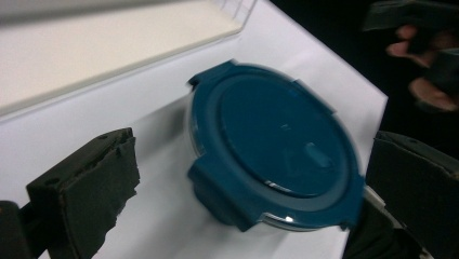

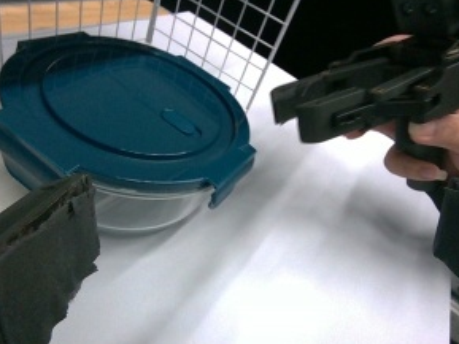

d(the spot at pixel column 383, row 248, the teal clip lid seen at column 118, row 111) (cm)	27.3
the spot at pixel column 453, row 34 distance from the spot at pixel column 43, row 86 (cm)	25.0
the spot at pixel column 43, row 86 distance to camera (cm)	19.1
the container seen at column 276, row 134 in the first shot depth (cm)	17.3
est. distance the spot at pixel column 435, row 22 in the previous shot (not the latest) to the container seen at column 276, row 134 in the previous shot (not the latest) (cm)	19.6
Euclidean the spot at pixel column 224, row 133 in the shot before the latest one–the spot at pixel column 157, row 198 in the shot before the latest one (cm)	7.7
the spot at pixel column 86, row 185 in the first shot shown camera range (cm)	6.2
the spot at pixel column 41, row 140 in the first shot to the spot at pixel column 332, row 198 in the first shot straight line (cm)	21.3
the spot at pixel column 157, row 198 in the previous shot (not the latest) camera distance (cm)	18.1
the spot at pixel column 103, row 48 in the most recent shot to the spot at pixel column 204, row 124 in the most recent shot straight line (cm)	9.3
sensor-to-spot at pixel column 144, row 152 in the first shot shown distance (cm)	19.8
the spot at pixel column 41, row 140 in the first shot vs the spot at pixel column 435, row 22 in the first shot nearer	spot at pixel column 41, row 140 in the first shot
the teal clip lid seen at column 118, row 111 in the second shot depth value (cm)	20.1
